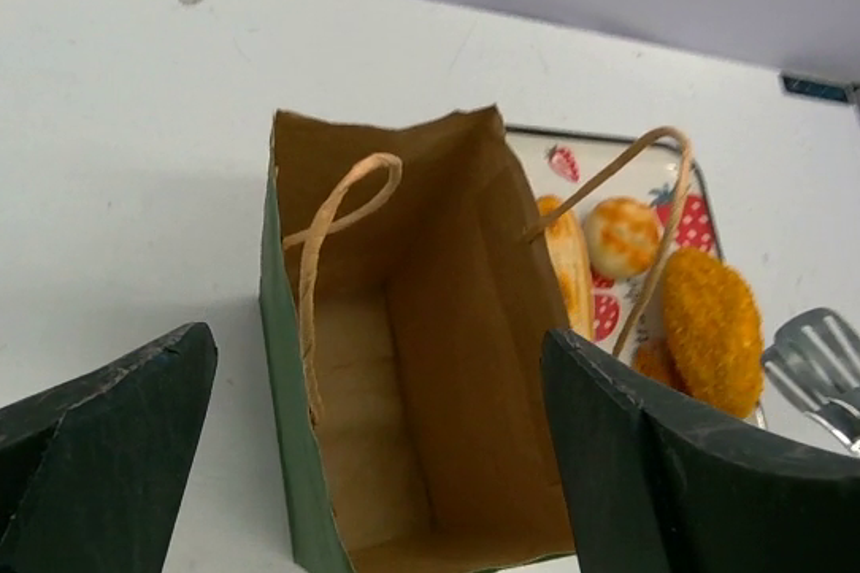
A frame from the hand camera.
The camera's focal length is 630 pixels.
(1) Suppose a half-photo thumbnail must exclude the handle at (x=579, y=194). Which half, right or left, should it show?
Solution: left
(2) After flipping this image so left swaps with right, is the handle at (x=579, y=194) on the right or left?
Solution: left
